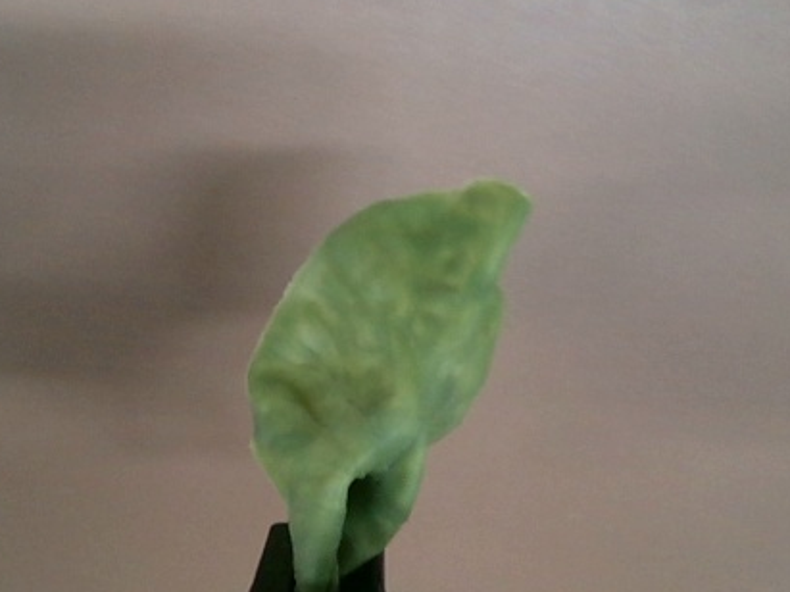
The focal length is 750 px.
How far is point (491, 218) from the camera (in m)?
0.145
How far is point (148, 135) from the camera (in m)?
0.262
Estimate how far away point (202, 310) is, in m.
0.286
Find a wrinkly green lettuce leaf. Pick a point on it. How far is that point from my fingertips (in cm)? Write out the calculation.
Where the fingertips would meet: at (326, 560), depth: about 16.4 cm
Wrinkly green lettuce leaf: at (377, 343), depth: about 14.0 cm
Forward = object depth - fingertip depth = 14.0 - 16.4 = -2.4 cm
Right of the fingertips: about 1.1 cm
Down from the fingertips: about -5.0 cm
Distance = sqrt(forward^2 + right^2 + down^2) = sqrt((-2.4)^2 + 1.1^2 + (-5.0)^2) = 5.7 cm
